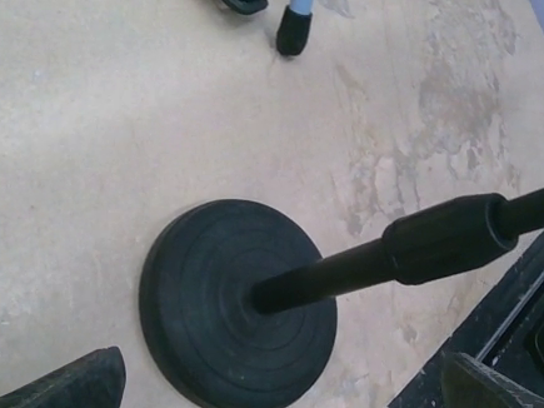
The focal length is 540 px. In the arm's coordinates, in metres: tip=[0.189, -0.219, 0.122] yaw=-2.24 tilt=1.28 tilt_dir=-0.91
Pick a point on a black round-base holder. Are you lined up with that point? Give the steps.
Black round-base holder: pixel (240, 358)
Going straight down, the gripper lands at: (130, 401)
Gap right in the picture ≈ 0.044 m
Gap up in the picture ≈ 0.022 m
Picture right, in the arm's axes = (cos(yaw), sin(yaw)) = (cos(-2.24), sin(-2.24)) = (-0.620, -0.784)
Picture up, in the arm's axes = (-sin(yaw), cos(yaw)) = (0.784, -0.620)
Move = gap right × picture right + gap up × picture up = 0.044 × (-0.620, -0.784) + 0.022 × (0.784, -0.620) = (-0.010, -0.048) m
New position = tip + move = (0.189, -0.219) + (-0.010, -0.048) = (0.179, -0.267) m
Distance to move = √((-0.010)² + (-0.048)²) = 0.049 m
Lined up (within 0.02 m)? 0.049 ≥ 0.02, so no
